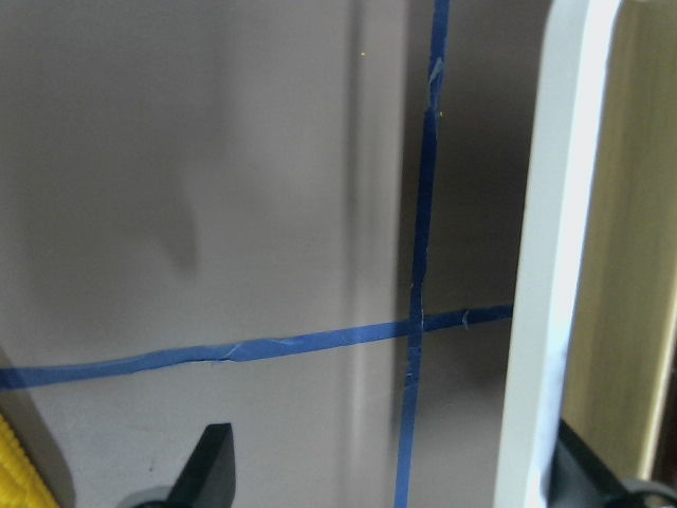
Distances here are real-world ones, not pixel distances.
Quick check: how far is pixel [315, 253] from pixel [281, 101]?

approx 7.5 cm

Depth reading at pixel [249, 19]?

It's 21.2 cm away.

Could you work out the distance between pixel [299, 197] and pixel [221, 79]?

approx 6.3 cm

